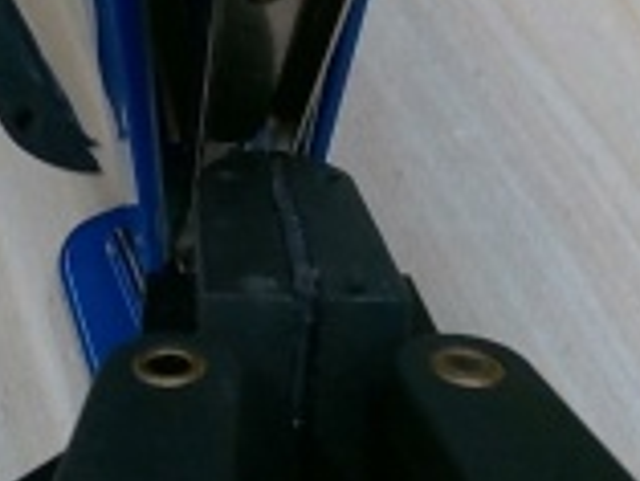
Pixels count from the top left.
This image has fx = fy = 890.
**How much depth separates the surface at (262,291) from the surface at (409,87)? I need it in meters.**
About 0.11 m

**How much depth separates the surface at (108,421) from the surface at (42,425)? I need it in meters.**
About 0.10 m

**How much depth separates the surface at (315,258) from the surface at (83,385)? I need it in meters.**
About 0.08 m

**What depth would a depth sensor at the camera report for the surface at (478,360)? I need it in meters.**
About 0.08 m

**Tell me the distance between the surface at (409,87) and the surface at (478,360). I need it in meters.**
About 0.12 m

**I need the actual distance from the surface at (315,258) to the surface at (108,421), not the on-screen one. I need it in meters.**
About 0.03 m

